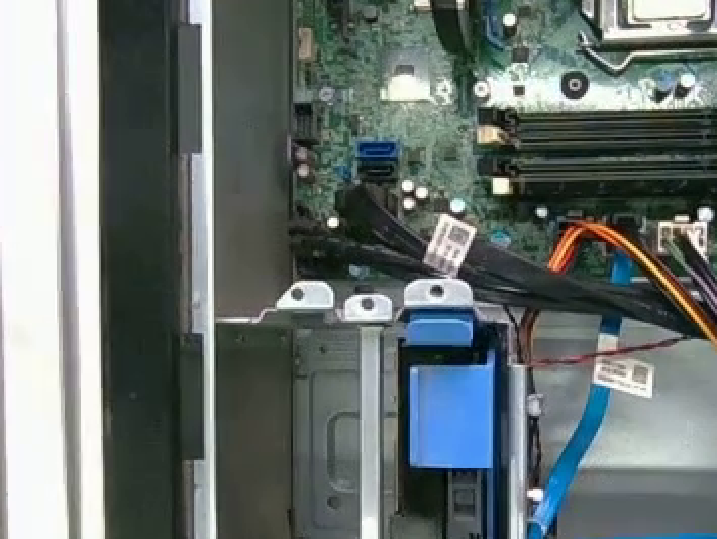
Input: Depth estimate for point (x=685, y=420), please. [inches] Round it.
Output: It's about 13 inches away.
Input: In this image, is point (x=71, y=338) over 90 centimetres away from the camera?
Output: No.
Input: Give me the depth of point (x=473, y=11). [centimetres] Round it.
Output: About 32 centimetres.
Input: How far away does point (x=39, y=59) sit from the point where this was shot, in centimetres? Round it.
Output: Looks like 41 centimetres.
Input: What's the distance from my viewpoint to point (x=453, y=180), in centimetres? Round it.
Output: Point (x=453, y=180) sits about 35 centimetres away.
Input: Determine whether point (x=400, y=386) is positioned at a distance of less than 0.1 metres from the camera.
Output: No.
